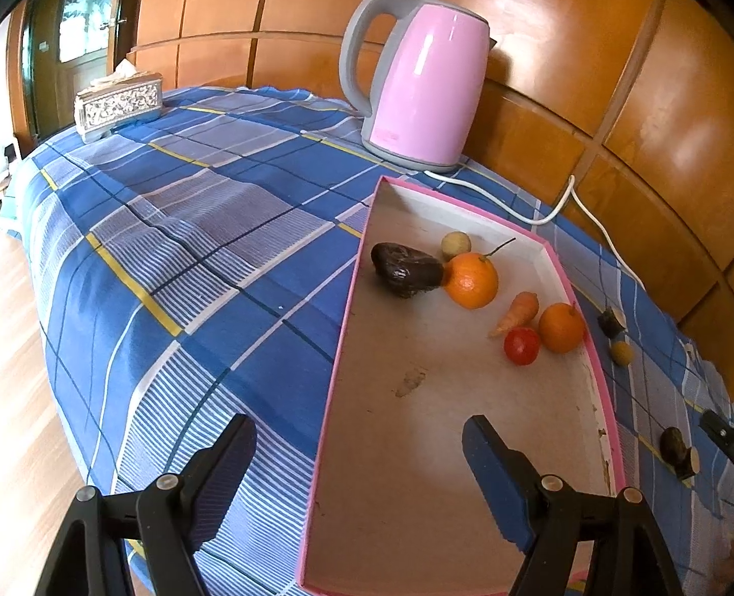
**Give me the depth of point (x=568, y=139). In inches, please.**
16.1 inches

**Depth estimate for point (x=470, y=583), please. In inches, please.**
3.8 inches

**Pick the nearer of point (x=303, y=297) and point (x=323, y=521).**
point (x=323, y=521)

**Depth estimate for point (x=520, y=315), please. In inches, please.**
8.5 inches

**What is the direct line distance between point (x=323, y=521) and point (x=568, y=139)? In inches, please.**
23.9 inches

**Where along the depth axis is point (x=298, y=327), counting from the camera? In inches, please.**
7.0 inches

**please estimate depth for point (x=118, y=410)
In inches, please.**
5.4 inches

